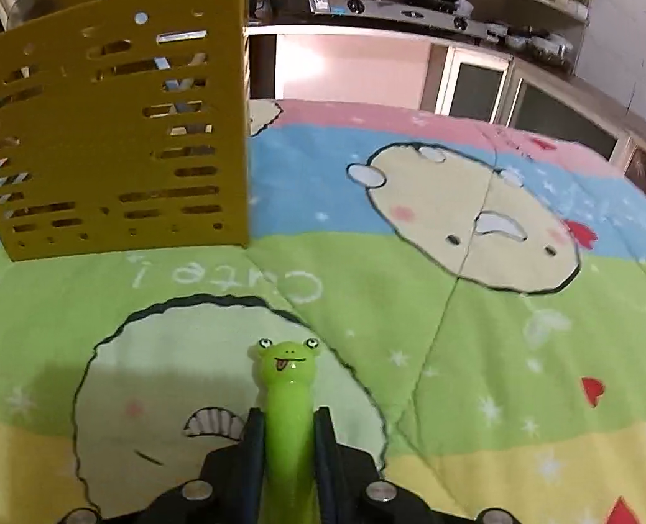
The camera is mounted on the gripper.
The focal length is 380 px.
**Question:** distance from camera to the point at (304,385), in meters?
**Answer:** Around 0.114 m

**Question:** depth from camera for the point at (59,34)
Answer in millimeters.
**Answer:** Around 107 mm

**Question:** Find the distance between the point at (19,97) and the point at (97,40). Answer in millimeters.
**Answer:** Around 47 mm

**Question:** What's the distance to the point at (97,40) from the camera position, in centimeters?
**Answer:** Around 11.4 cm

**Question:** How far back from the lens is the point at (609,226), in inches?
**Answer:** Around 9.5 in

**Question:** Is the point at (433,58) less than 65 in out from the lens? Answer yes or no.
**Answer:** Yes

